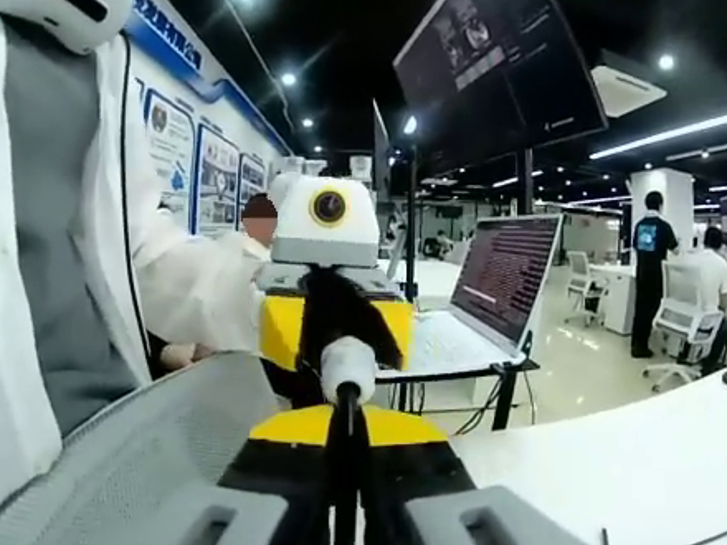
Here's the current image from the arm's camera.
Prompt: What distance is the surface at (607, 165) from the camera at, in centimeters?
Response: Maybe 462.0 cm.

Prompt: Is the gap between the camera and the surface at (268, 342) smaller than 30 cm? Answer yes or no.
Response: yes

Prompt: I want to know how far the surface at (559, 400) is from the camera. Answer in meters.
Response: Its depth is about 2.090 m.

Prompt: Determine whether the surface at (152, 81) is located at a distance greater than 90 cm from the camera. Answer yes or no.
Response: yes

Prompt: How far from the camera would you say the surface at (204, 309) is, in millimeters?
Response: The surface at (204, 309) sits about 310 mm away.

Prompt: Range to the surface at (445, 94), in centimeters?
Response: Looks like 69.1 cm.

